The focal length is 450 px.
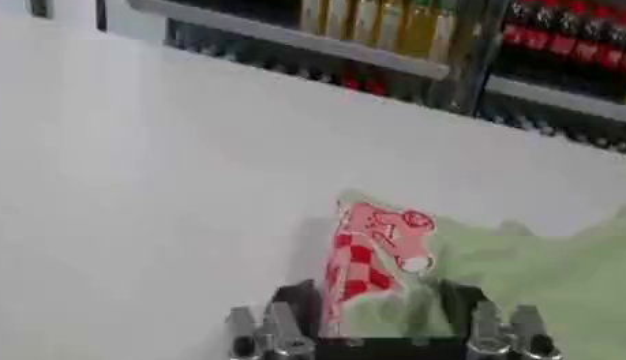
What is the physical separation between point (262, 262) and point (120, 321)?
0.077 m

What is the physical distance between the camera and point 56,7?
1.923 meters

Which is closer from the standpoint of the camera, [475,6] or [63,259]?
[63,259]

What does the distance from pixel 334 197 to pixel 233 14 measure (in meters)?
1.035

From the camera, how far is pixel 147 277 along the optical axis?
0.226m

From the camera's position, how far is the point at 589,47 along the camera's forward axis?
1174 millimetres

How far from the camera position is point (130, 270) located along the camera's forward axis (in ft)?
0.746

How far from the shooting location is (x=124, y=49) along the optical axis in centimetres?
54.5

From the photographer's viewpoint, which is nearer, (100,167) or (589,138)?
(100,167)

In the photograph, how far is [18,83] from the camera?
404mm

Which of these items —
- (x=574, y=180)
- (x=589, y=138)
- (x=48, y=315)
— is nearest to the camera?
(x=48, y=315)

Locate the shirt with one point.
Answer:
(625,299)

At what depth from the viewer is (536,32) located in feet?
3.860

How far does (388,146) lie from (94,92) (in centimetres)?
27.1

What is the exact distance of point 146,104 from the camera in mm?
417

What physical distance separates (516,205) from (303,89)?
0.918 feet

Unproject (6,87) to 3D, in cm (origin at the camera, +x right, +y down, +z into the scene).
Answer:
(-25.0, -7.5, 39.1)

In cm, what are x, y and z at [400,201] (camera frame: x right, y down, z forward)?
(6.7, 1.6, 34.2)
